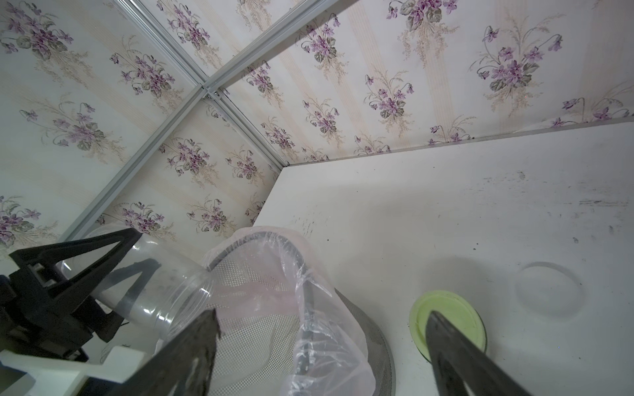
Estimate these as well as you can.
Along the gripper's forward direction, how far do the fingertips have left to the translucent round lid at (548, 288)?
16.6 cm
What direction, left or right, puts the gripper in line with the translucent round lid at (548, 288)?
right
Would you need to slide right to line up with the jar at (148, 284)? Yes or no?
no
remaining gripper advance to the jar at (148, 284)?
9.9 cm
